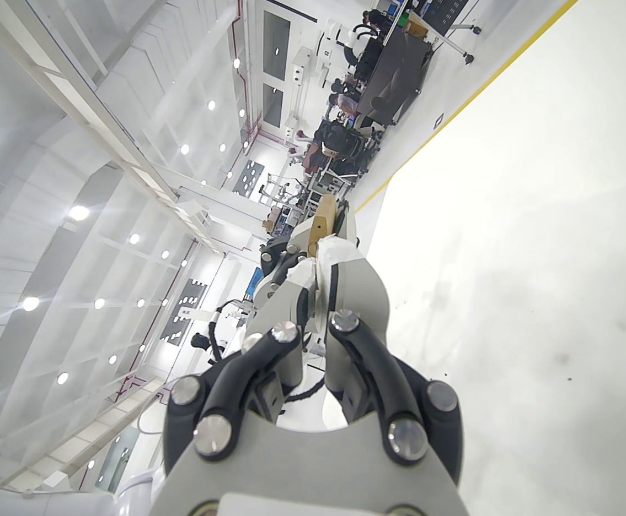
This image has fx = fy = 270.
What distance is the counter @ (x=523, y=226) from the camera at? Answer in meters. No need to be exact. The depth is 0.24 m.
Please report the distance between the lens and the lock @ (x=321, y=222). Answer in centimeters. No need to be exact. Around 16 cm.
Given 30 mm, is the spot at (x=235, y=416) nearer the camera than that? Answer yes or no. No.
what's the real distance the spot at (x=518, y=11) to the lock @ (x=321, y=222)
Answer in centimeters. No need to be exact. Roughly 264 cm.
